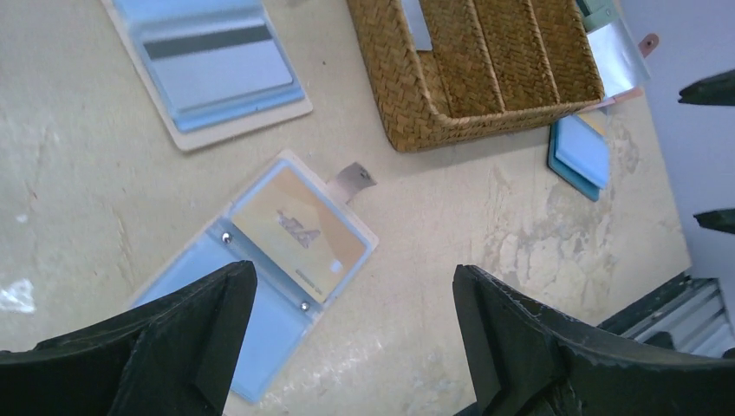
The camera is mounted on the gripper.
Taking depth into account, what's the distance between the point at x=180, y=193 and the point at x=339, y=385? I'd say 17.4 cm.
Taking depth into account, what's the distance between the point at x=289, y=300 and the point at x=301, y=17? I'd say 22.5 cm.
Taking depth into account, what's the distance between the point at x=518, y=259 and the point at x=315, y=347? I'd say 23.2 cm.
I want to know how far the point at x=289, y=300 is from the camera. About 25.7 cm.
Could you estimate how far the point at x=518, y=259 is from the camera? Looks like 38.7 cm.
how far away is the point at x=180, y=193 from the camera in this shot Roughly 24.1 cm.
